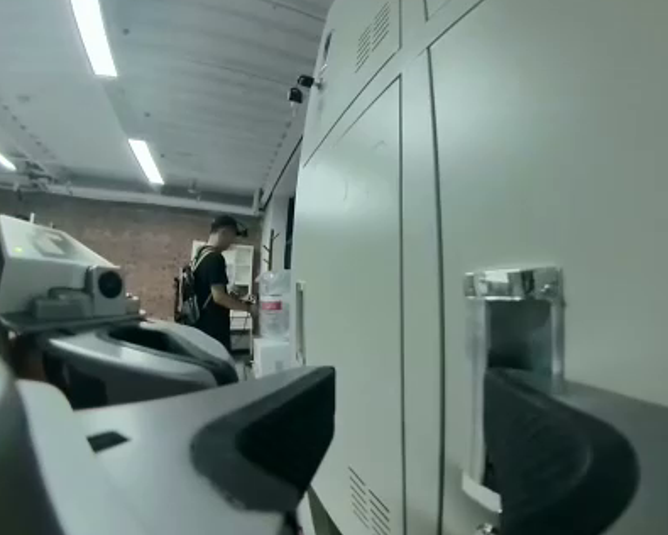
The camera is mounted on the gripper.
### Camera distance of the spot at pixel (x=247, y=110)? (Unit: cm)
236.6 centimetres

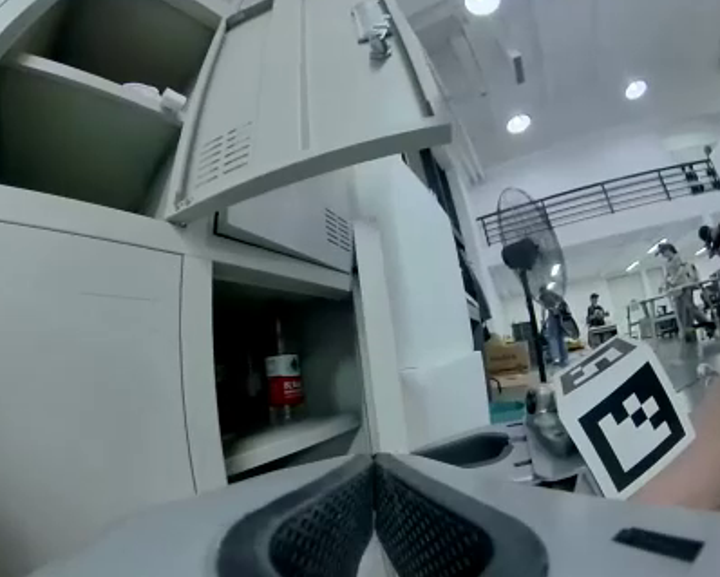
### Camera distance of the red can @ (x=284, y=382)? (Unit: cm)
45.1 centimetres

